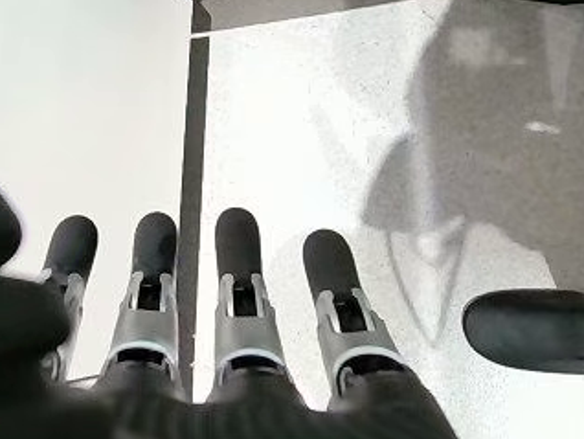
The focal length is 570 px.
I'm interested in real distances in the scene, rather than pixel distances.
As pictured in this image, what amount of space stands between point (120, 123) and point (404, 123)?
0.29 meters

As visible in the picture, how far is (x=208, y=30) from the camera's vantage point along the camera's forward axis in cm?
67.4

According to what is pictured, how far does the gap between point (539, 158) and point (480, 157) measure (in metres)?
0.04

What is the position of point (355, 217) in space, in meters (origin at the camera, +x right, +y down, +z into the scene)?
(0.060, -0.003, 0.604)

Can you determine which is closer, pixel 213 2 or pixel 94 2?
pixel 94 2

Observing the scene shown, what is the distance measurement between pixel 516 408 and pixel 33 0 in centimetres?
50.1

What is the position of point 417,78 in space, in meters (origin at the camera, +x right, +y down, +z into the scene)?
(0.125, -0.145, 0.607)

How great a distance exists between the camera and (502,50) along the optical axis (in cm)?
59.1

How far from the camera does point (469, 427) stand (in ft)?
1.82

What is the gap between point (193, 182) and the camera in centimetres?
64.8

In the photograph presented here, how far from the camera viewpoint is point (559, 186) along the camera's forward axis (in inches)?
22.40

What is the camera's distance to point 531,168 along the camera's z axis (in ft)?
1.89

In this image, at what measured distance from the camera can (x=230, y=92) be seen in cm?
65.6

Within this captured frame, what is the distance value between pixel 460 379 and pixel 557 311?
9.6 centimetres

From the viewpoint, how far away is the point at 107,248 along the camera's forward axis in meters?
0.46

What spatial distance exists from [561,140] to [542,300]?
0.14 m

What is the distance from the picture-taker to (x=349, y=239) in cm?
60.1

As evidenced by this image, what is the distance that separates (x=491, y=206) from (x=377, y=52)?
187 mm

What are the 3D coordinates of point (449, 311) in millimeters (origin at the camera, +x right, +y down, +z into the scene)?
(132, 76, 574)

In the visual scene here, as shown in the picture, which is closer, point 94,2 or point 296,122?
point 94,2

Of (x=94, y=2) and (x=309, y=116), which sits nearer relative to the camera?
(x=94, y=2)
